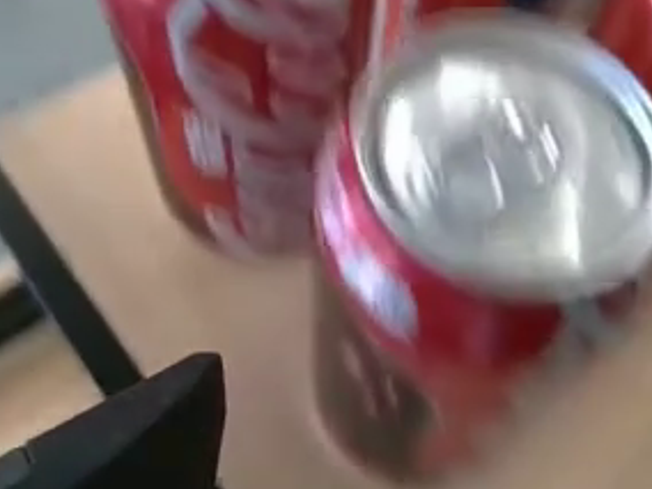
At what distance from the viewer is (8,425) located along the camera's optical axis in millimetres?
371

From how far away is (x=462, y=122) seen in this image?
0.125 m

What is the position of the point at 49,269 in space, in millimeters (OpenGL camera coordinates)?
(-73, -7, -209)

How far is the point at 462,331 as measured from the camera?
122 millimetres

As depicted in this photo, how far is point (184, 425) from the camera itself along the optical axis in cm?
9.2

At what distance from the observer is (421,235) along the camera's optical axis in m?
0.117

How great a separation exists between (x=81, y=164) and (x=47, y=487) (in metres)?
0.211

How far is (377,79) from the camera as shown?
0.131 m

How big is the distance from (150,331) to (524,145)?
0.149m

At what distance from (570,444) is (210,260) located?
22.3 centimetres

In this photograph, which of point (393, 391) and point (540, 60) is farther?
point (393, 391)

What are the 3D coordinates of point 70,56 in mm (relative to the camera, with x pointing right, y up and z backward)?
(-529, 394, -1632)

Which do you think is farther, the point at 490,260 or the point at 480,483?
the point at 480,483

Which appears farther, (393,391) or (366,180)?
(393,391)

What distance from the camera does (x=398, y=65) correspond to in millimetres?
132

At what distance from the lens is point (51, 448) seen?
0.077 meters

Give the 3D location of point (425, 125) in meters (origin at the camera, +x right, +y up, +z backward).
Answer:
(0.017, 0.020, -0.125)

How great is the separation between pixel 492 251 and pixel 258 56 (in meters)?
0.075

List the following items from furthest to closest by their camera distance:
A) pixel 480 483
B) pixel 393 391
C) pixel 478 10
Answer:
pixel 480 483
pixel 478 10
pixel 393 391

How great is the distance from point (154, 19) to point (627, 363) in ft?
1.064

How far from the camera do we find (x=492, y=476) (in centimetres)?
35.9

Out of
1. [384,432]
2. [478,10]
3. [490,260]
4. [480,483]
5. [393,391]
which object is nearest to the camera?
[490,260]
